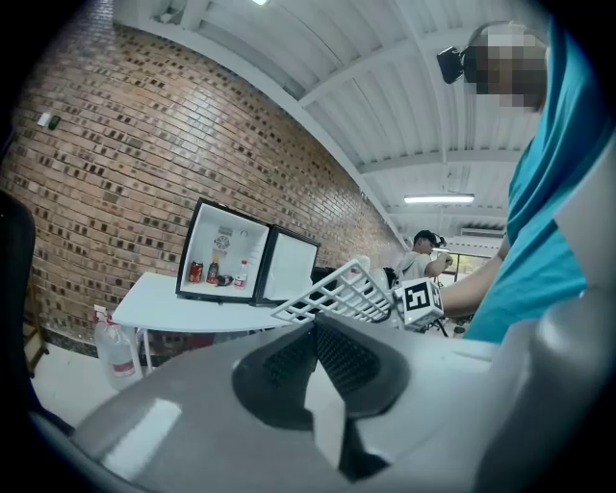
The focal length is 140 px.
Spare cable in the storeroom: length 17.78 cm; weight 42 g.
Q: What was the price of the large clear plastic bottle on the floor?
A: Can't tell from the photo.
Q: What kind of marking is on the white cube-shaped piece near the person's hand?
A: It has a black-and-white square marker pattern, like a fiducial tag.
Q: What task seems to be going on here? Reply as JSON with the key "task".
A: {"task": "handling a white wire rack near an open mini fridge"}
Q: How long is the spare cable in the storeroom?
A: 17.78 cm
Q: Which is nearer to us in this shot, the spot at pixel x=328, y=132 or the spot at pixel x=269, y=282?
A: spot at pixel x=269, y=282
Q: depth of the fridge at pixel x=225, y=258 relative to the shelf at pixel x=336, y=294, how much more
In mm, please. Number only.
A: 623
